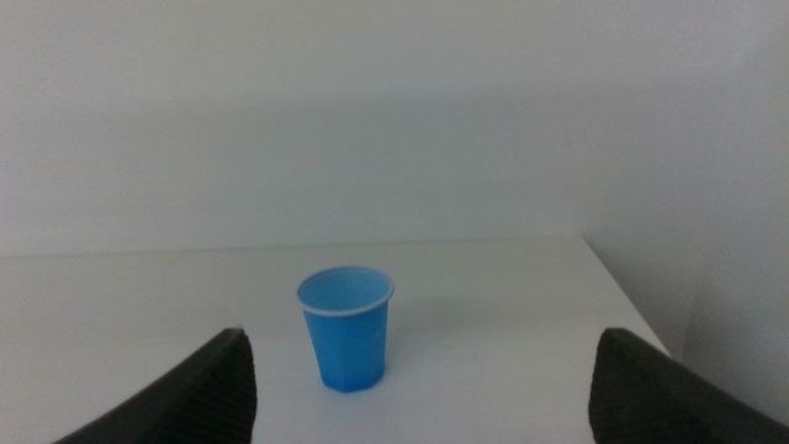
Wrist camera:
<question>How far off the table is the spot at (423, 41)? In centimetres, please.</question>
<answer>22.8 cm.</answer>
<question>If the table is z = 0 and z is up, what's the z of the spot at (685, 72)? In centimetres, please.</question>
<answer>18.4 cm.</answer>
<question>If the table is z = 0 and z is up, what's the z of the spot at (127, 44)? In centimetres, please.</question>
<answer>23.8 cm.</answer>
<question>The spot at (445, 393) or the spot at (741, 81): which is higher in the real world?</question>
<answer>The spot at (741, 81).</answer>
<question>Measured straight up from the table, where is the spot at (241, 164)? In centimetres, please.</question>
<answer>10.7 cm.</answer>
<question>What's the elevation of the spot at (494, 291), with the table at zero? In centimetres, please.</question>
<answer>0.0 cm.</answer>
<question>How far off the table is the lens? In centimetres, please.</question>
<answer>26.4 cm.</answer>
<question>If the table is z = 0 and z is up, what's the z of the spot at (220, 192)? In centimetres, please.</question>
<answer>7.5 cm.</answer>
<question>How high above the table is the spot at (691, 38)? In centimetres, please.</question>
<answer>21.8 cm.</answer>
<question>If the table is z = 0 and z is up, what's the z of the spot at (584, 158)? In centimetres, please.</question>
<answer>9.6 cm.</answer>
